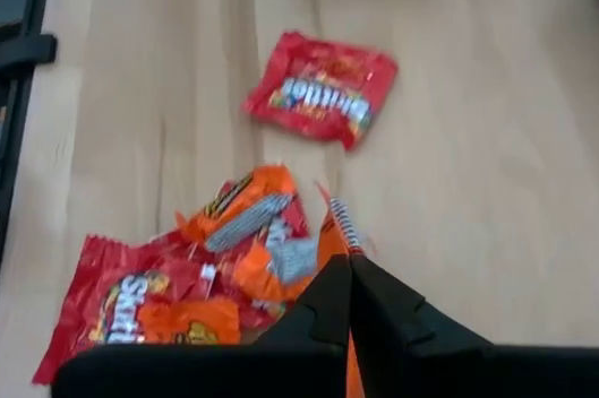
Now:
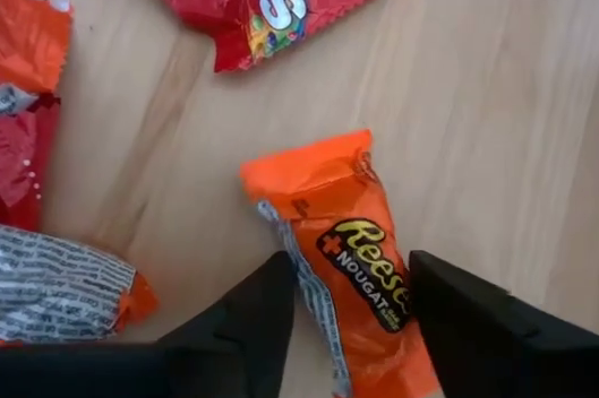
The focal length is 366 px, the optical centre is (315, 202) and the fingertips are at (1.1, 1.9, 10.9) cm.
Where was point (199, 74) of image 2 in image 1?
[340, 156]
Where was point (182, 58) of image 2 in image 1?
[330, 153]
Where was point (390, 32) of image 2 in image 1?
[411, 94]
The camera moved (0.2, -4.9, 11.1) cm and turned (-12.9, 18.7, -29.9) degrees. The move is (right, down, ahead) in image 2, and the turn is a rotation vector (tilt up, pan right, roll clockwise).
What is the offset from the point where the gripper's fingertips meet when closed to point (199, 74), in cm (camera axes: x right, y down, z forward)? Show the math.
Match in image 1: (340, 156)
Lens distortion: small
Without the rotation = (340, 156) rotated by (12.9, -18.7, 29.9) degrees = (266, 58)
Disparity in x = 266 - 199 = 67 px
Pixels from centre = 266 - 315 = -49 px
Depth = (focal length · move right - pixels from centre · move ahead) / disparity = (366 · 0.2 - (-49) · 11.1) / 67 = (73.2 - (-543.9)) / 67 = 617.1 / 67 = 9.2 cm
Right of the camera = (x - centre x) · depth / focal length = (199 - 315) · 9.2 / 366 = -2.9 cm
Down from the camera = (y - centre y) · depth / focal length = (74 - 202) · 9.2 / 366 = -3.2 cm
Offset = (right, down, depth) - fingertips = (-2.9, -3.2, 9.2) - (1.1, 1.9, 10.9) = (-4.0, -5.1, -1.7) cm
Between the fingers? no
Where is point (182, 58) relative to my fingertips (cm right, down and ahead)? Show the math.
Match in image 1: (330, 153)
Lens distortion: small
Without the rotation = (330, 153) rotated by (12.9, -18.7, 29.9) degrees = (258, 49)
Disparity in x = 258 - 182 = 76 px
Pixels from centre = 258 - 315 = -57 px
Depth = (focal length · move right - pixels from centre · move ahead) / disparity = (366 · 0.2 - (-57) · 11.1) / 76 = (73.2 - (-632.7)) / 76 = 705.9 / 76 = 9.3 cm
Right of the camera = (x - centre x) · depth / focal length = (182 - 315) · 9.3 / 366 = -3.4 cm
Down from the camera = (y - centre y) · depth / focal length = (58 - 202) · 9.3 / 366 = -3.7 cm
Offset = (right, down, depth) - fingertips = (-3.4, -3.7, 9.3) - (1.1, 1.9, 10.9) = (-4.5, -5.6, -1.6) cm
Between the fingers? no
